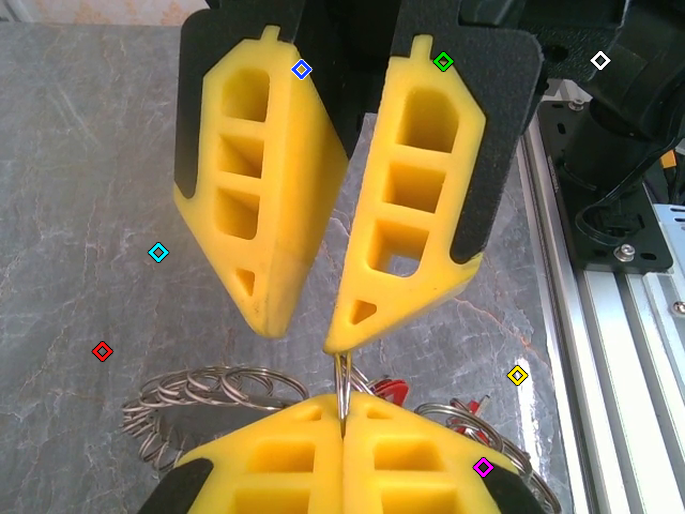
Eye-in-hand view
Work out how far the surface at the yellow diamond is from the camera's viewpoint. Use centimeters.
Somewhere near 27 centimetres.
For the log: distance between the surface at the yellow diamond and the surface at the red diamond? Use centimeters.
About 28 centimetres apart.
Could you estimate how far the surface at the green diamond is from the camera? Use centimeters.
That's 7 centimetres.
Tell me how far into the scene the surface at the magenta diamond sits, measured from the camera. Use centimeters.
It's 6 centimetres away.
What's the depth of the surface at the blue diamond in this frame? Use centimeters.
It's roughly 9 centimetres from the lens.
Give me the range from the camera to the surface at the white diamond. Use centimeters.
Around 10 centimetres.
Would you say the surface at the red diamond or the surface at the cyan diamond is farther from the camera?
Probably the surface at the cyan diamond.
